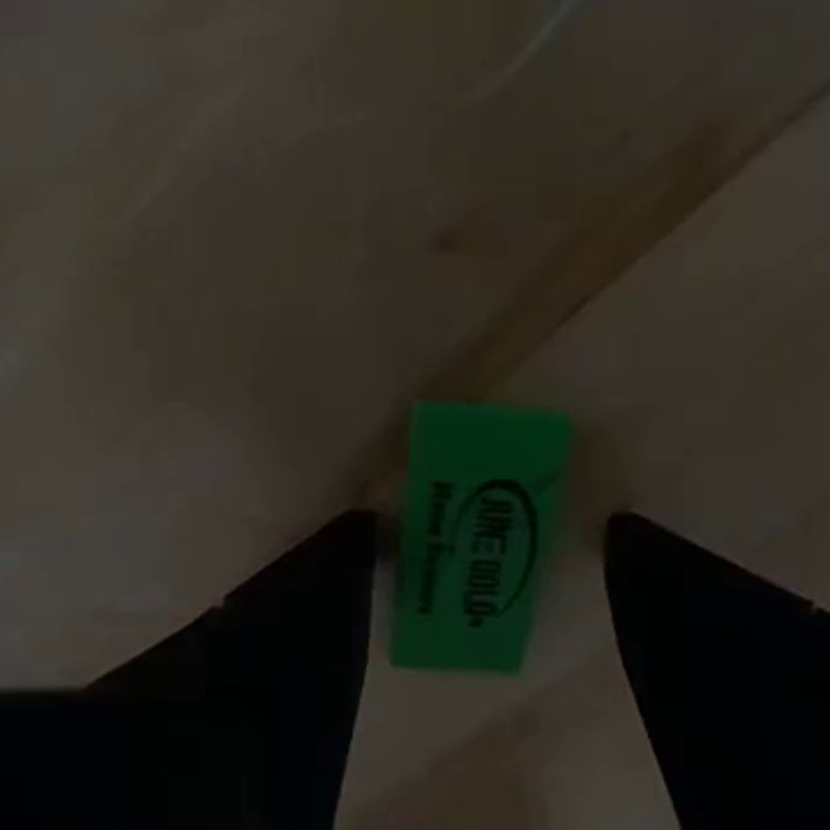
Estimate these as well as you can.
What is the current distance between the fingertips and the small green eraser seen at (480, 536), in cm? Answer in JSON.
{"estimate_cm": 0.4}
